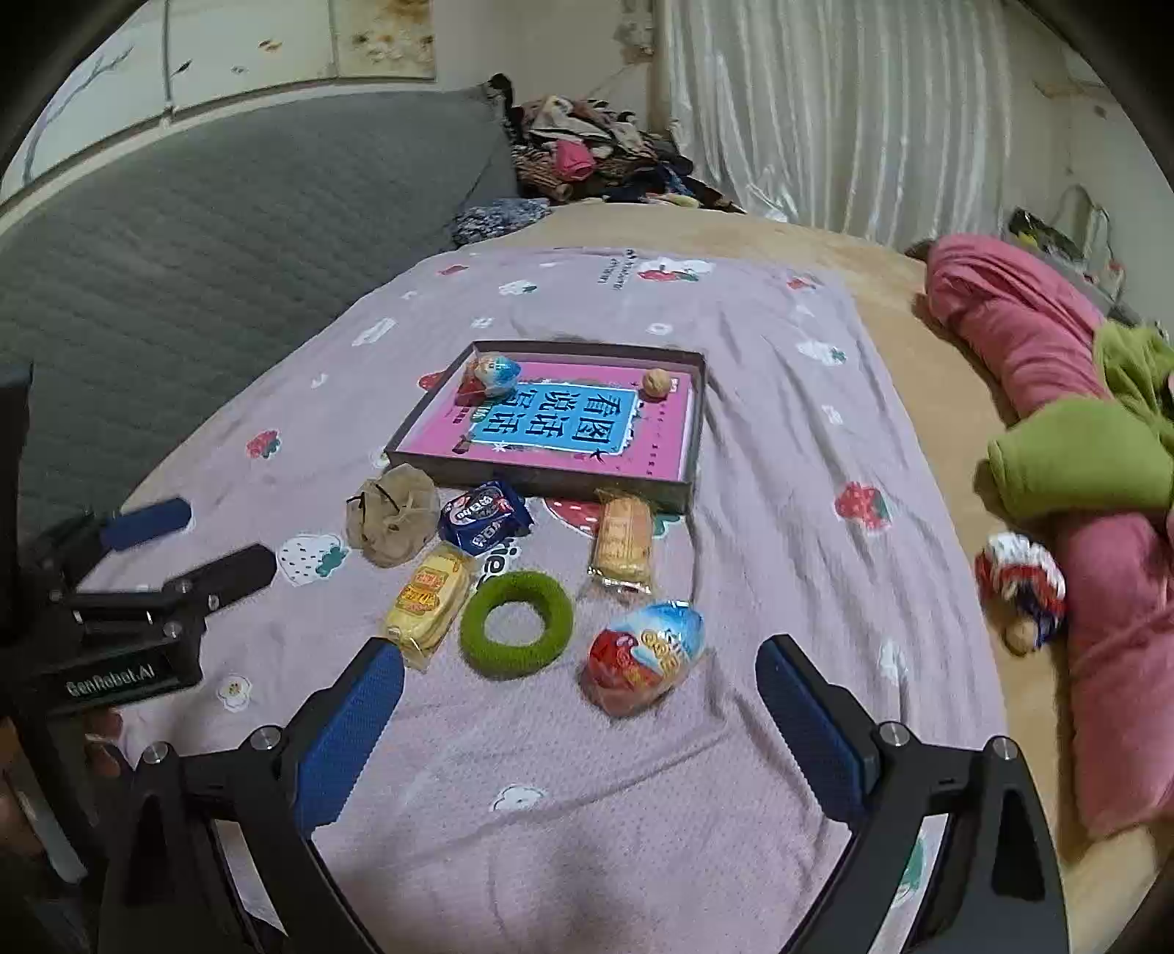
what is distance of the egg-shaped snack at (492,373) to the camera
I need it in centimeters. About 48.9 cm
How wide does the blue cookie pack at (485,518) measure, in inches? About 3.2 in
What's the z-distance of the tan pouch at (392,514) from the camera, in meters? About 0.363 m
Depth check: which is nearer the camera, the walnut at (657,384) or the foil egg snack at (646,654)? The foil egg snack
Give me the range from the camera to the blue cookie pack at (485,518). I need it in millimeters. About 364 mm
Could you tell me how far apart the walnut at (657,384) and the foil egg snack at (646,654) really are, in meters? About 0.326 m
